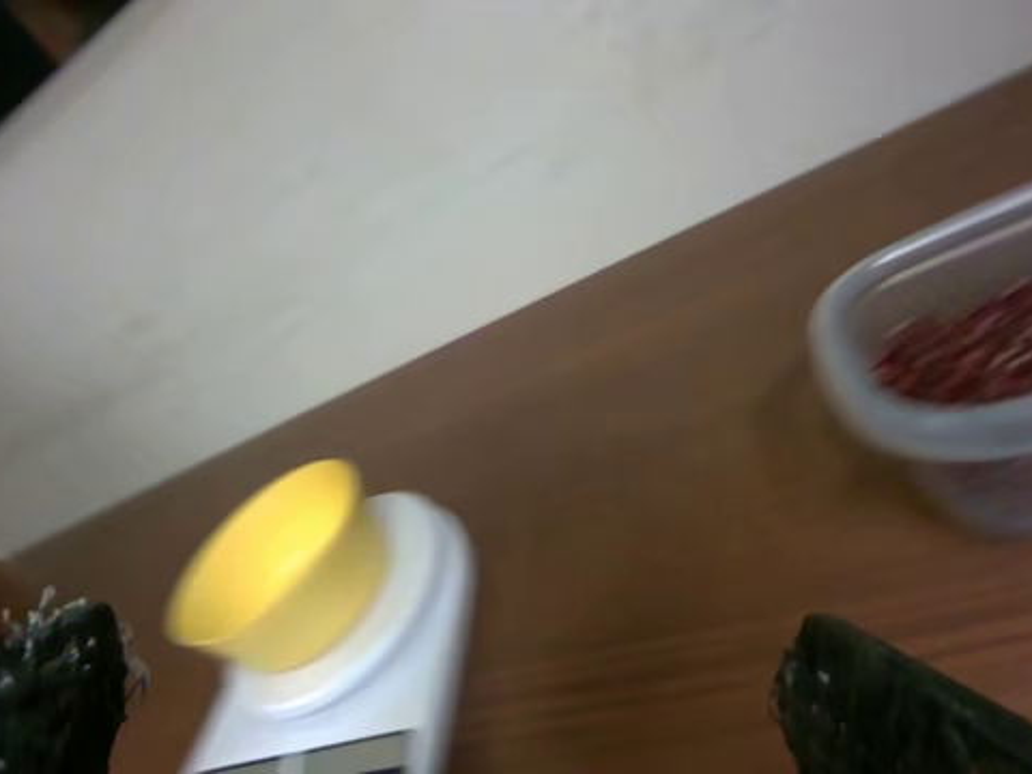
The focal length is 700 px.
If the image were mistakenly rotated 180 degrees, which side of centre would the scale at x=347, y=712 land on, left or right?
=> right
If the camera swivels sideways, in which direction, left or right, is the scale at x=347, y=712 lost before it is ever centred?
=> right
